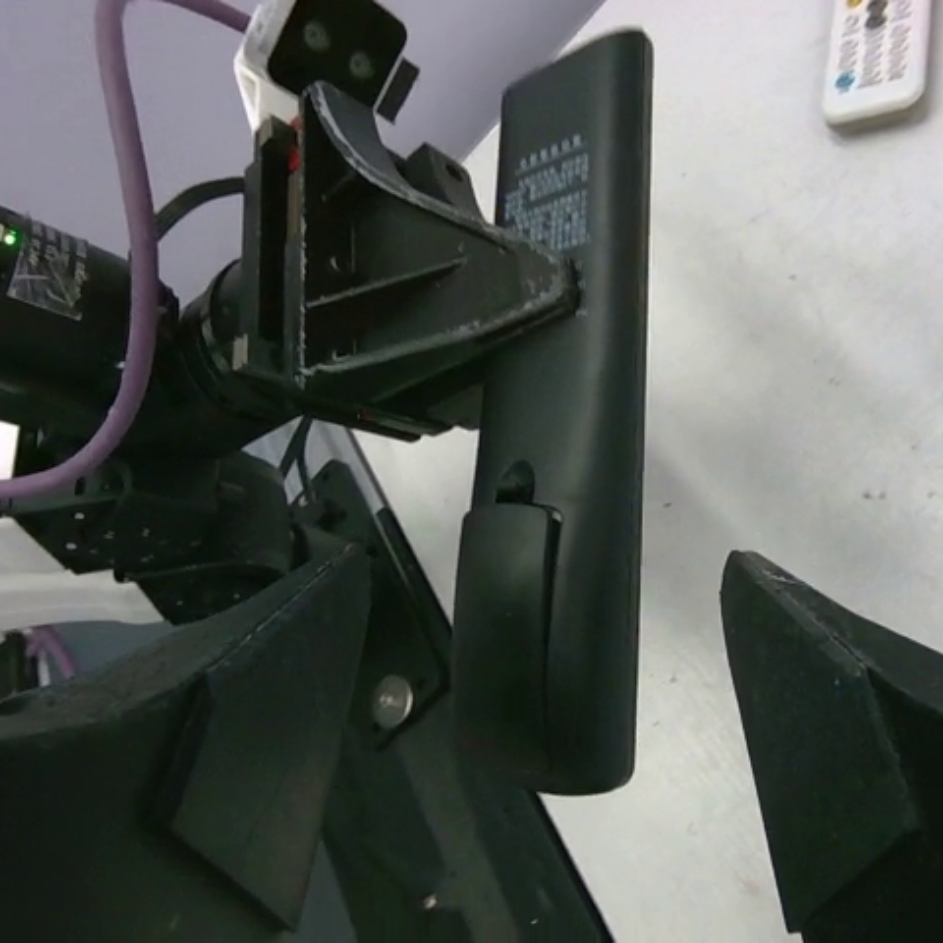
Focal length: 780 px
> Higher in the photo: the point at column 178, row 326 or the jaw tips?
The point at column 178, row 326
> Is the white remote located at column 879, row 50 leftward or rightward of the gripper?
Right
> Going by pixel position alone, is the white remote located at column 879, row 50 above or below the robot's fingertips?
Above
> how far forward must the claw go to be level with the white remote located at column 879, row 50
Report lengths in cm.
32.9cm
